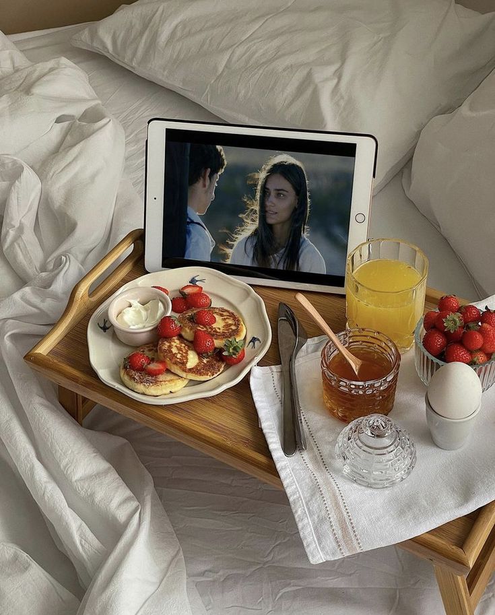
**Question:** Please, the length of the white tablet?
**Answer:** 244 mm

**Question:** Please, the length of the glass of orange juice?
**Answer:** 116 mm

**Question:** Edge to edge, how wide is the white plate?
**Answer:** 190 mm

